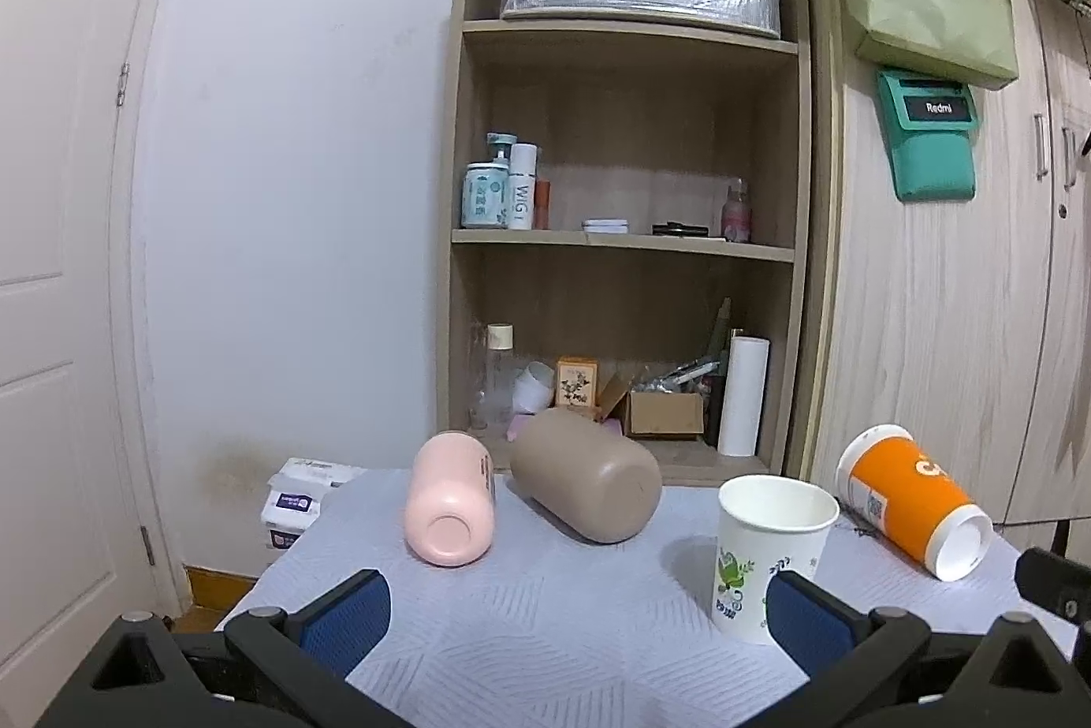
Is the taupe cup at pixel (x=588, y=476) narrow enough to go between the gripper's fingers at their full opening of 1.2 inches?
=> no
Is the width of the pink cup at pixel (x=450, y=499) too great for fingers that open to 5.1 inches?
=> no
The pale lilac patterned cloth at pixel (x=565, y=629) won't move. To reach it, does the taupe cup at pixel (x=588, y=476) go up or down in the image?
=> down
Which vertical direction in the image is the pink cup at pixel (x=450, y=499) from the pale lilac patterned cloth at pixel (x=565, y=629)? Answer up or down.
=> up
